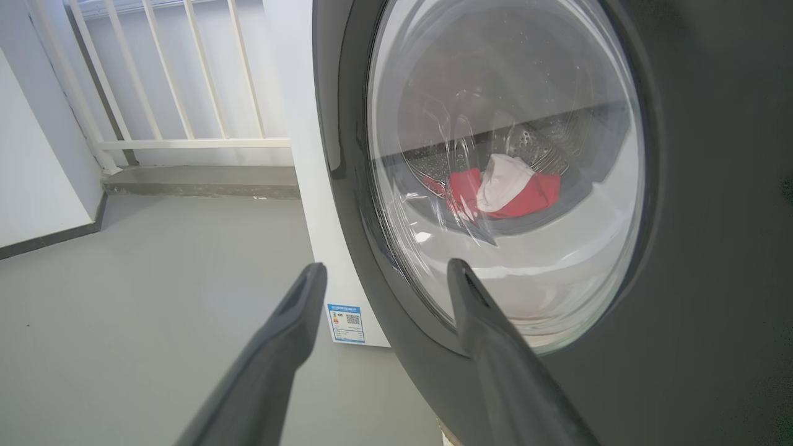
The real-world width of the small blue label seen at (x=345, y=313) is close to 0.06 m.
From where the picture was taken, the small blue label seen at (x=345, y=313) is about 0.59 m away.
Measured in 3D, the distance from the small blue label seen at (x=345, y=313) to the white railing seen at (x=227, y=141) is 0.99 m.
